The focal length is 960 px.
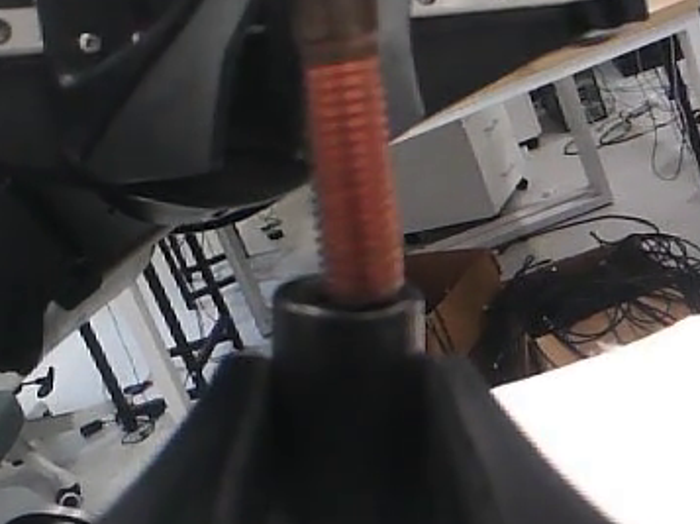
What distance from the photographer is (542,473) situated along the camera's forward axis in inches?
3.58

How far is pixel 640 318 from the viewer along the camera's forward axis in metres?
1.886

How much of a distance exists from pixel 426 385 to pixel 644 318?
73.30 inches

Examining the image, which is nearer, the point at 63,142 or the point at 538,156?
the point at 63,142

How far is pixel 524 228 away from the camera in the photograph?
2955 millimetres

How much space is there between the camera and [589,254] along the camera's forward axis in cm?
209.9

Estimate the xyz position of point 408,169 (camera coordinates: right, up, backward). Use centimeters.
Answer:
(19.5, 30.5, -316.8)

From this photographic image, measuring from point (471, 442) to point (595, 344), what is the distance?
183.6cm

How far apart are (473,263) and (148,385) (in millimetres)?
1143

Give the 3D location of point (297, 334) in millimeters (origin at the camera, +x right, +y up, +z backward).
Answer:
(-6, -8, -111)

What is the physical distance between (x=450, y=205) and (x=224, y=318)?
2.711 ft

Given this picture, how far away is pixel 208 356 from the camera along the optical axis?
2.879 m

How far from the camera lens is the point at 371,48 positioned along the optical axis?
0.104 meters

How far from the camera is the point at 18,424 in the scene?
2.114 meters

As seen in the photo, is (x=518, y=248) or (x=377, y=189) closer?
(x=377, y=189)

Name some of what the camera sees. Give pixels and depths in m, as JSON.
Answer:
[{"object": "dark sleeve", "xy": [346, 442], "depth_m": 0.111}]

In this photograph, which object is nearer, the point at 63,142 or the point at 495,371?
the point at 63,142

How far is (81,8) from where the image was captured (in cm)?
15.3
